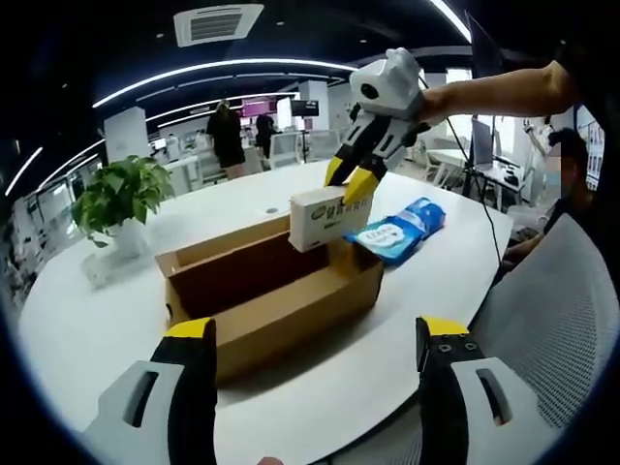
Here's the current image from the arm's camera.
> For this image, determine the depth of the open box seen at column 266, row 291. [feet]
1.1 feet
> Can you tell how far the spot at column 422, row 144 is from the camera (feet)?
13.8 feet
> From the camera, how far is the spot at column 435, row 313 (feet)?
0.9 feet
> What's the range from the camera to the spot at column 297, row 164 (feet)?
9.5 feet
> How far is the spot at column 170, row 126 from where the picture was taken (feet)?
14.8 feet
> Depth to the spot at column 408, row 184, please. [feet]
2.7 feet
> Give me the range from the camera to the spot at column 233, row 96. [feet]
17.1 feet
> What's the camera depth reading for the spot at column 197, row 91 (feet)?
13.2 feet
